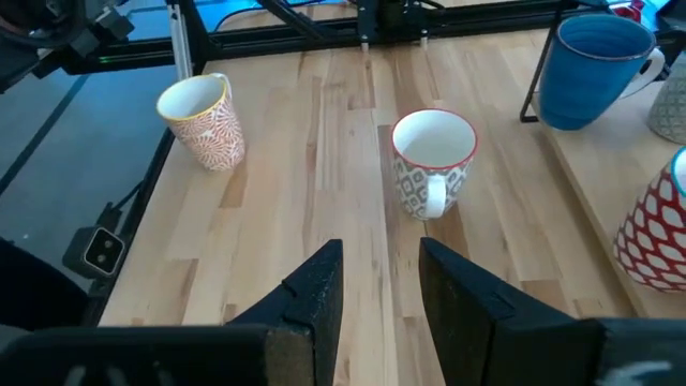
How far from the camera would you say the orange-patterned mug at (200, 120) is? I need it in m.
0.407 m.

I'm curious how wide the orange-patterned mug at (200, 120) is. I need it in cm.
7.6 cm.

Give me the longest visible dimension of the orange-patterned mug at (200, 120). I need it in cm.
12.2 cm.

